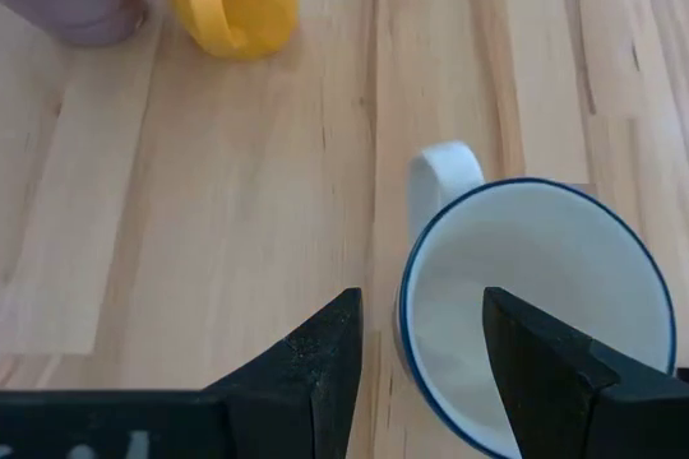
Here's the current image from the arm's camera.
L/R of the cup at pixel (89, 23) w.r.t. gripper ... left
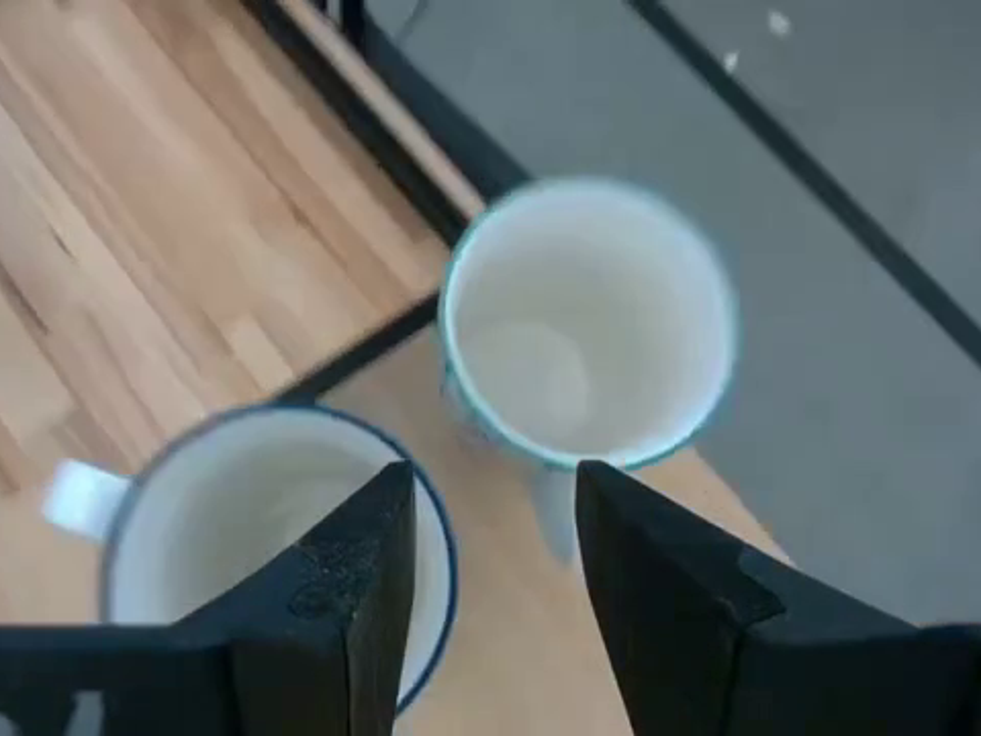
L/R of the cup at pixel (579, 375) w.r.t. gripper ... right
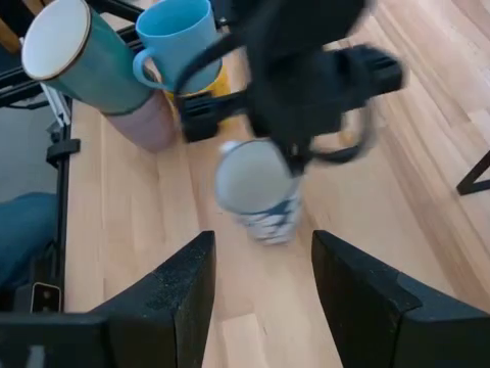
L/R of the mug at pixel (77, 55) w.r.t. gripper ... left
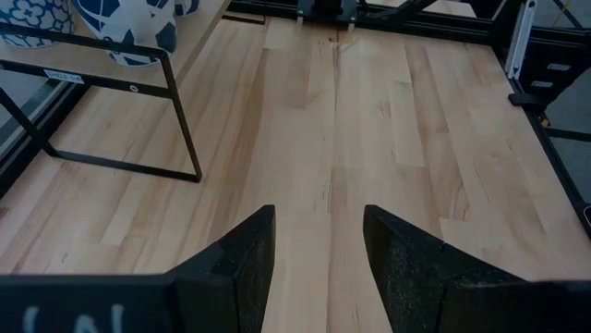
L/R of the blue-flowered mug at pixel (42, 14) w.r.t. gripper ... left
